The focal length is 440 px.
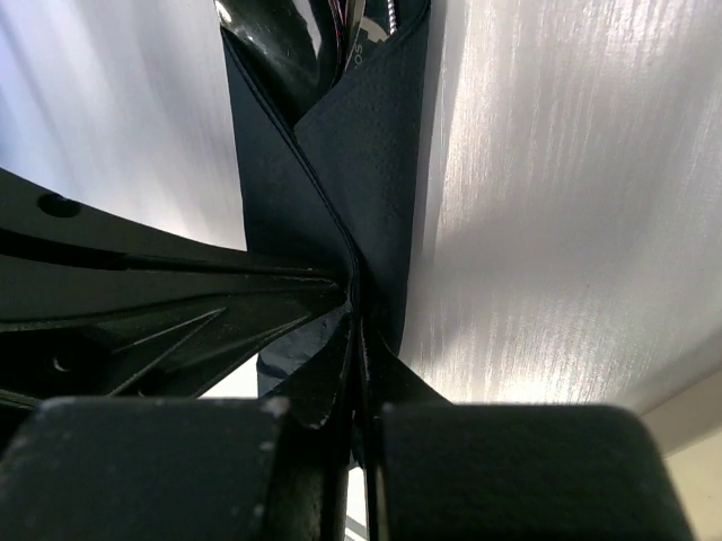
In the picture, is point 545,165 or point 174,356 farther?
point 174,356

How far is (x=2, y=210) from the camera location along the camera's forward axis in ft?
0.347

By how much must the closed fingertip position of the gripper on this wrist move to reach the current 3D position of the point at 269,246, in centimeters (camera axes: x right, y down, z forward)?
(-3.1, -2.7, 1.2)

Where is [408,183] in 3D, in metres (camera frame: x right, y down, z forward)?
(0.013, -0.024, 0.124)

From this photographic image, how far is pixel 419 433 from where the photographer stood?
0.032 m

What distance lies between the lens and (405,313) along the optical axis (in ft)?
0.508

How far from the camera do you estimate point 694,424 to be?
0.333 feet

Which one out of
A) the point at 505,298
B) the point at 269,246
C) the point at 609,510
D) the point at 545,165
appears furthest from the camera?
the point at 269,246

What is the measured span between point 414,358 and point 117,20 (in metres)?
0.173

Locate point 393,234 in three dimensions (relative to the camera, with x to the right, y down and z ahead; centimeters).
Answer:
(0.9, -1.1, 13.4)

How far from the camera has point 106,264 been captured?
11.8cm

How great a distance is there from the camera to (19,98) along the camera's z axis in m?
0.250

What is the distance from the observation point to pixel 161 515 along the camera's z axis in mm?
29

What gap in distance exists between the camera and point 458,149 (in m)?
0.117

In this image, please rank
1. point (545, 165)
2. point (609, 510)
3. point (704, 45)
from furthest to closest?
point (545, 165)
point (704, 45)
point (609, 510)

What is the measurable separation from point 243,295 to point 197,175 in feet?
0.283

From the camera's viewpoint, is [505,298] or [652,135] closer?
[652,135]

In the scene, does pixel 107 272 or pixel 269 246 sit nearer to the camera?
pixel 107 272

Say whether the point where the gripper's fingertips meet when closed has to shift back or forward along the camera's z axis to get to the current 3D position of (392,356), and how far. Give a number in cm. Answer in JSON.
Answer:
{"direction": "back", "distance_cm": 4.4}

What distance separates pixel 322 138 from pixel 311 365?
2.59 inches

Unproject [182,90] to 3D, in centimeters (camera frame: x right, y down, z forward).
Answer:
(-6.9, -6.8, 16.7)

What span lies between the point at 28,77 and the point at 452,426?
292 millimetres

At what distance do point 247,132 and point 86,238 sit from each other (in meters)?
0.057

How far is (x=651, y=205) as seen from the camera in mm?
97

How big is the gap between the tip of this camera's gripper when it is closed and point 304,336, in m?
0.036

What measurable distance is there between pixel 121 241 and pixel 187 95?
7.6 centimetres

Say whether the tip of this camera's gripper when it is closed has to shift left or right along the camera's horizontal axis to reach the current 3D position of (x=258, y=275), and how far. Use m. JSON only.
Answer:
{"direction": "left", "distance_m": 0.028}
